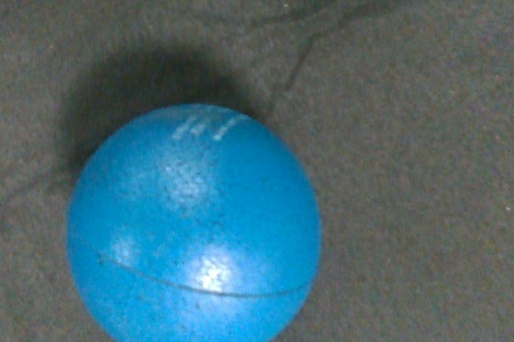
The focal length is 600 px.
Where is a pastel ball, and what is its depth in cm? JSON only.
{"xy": [194, 218], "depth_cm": 11.9}
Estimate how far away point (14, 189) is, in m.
0.18
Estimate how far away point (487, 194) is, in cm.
17.7
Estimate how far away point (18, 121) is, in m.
0.18
